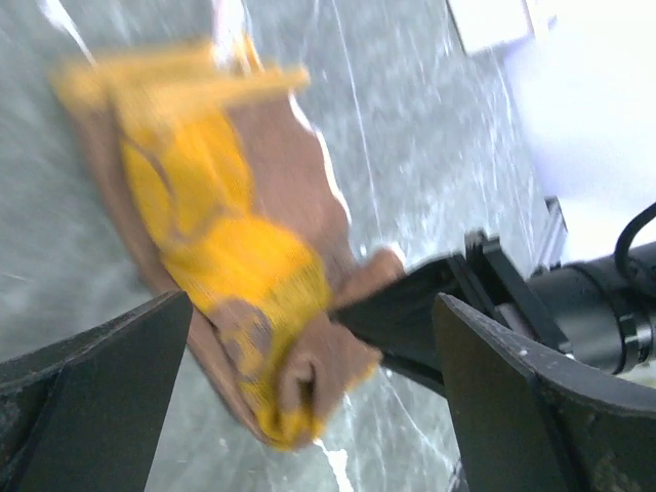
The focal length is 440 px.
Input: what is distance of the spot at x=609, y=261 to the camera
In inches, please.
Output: Roughly 8.8 inches.
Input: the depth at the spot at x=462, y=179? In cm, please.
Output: The spot at x=462, y=179 sits about 48.4 centimetres away.
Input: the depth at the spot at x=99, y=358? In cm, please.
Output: Maybe 9.1 centimetres.
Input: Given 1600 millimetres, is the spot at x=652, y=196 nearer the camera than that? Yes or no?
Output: yes
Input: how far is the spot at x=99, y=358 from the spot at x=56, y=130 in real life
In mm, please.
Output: Estimated: 133 millimetres.
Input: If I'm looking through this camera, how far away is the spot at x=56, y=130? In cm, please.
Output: Looks like 18.3 centimetres.
